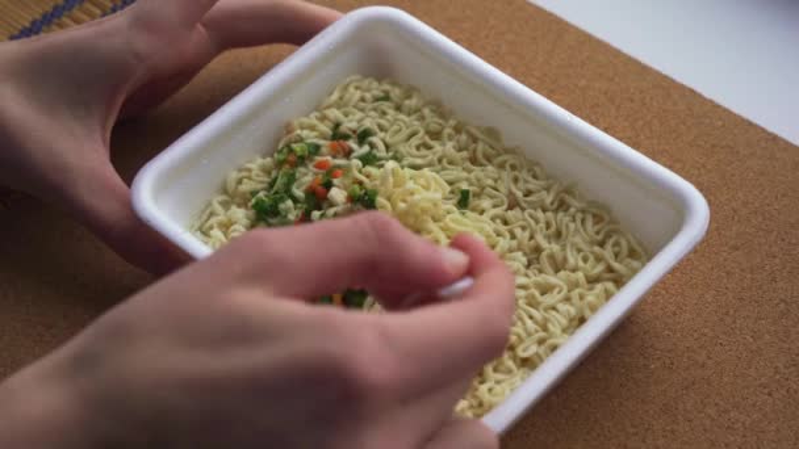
distance from camera to the white plastic bowl at pixel (472,101): 396 mm.
sensor-to-spot at (735,265) distance: 393 mm.
the spot at (752,133) camera depth: 422 mm.
the spot at (602,218) range from camera: 379 mm.
the spot at (464,139) z distance from camera: 397 mm.
distance between the white plastic bowl at pixel (472,101) and the spot at (752,133): 95 mm.
